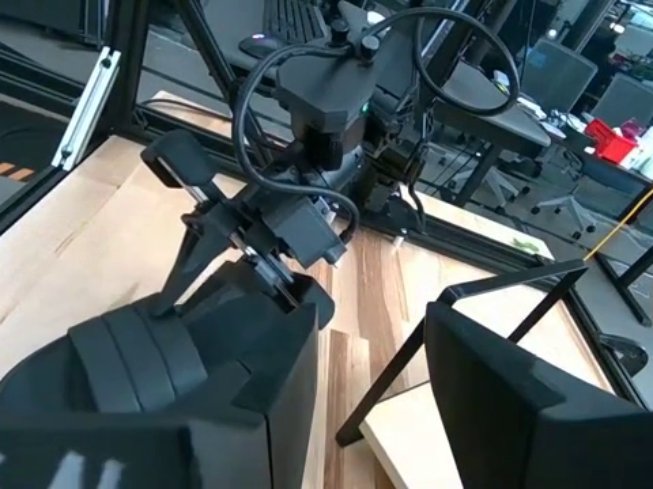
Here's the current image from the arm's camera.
Query: Measure how much further back pixel (478,237) is relative to pixel (128,359).
Result: Around 441 mm deeper.
